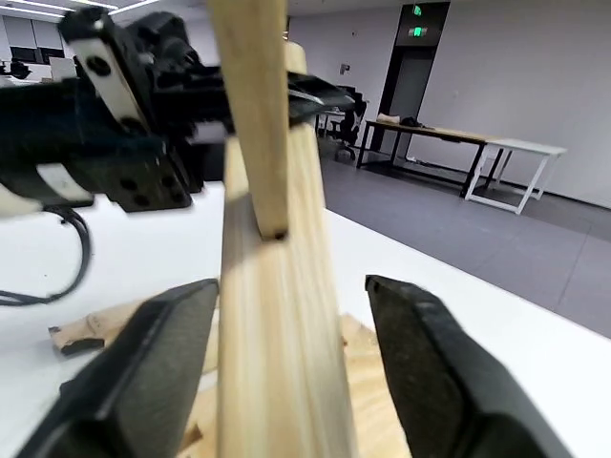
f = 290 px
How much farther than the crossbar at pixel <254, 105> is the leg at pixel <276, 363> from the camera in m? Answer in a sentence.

It's 0.023m deeper.

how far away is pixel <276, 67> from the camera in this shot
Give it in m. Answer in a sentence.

Pixel <276, 67> sits about 0.059m away.

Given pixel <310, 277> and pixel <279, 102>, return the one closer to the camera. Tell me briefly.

Going with pixel <279, 102>.

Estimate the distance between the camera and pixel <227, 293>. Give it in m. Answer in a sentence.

Pixel <227, 293> sits about 0.099m away.

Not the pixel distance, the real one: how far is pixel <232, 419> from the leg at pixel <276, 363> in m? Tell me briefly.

approx 0.018m

